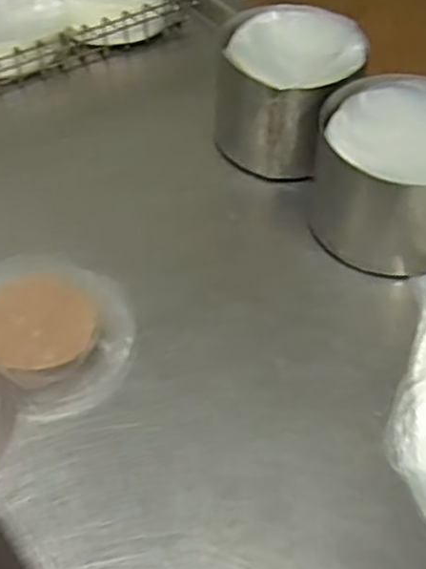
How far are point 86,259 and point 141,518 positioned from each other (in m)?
0.22

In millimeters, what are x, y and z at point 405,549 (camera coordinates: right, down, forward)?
(124, 169, 477)

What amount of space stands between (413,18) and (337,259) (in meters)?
2.08

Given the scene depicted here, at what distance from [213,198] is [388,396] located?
251mm

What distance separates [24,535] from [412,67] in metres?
2.31

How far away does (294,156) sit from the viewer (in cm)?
65.9

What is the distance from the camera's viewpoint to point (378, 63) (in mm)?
2513

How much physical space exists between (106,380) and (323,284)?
19.5 cm

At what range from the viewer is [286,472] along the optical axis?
1.674 feet

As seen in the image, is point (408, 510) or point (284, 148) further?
point (284, 148)

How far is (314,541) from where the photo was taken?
0.48 metres

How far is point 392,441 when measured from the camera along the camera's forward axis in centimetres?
51.7

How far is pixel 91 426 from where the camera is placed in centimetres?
53.1

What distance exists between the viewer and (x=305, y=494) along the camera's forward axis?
1.646ft

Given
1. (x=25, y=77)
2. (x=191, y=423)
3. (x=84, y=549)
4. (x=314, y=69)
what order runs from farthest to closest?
(x=25, y=77), (x=314, y=69), (x=191, y=423), (x=84, y=549)

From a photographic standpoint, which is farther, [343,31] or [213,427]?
[343,31]

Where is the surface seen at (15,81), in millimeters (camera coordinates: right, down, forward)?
(-212, -218, 774)

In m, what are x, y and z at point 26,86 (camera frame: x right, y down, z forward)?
(-0.202, -0.214, 0.778)

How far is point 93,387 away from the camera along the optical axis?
54.4cm

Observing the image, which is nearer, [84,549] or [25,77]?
[84,549]

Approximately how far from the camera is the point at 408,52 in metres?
2.44

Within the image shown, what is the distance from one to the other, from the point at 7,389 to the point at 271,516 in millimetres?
199

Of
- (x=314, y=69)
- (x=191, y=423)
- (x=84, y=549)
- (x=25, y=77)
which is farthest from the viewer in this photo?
(x=25, y=77)
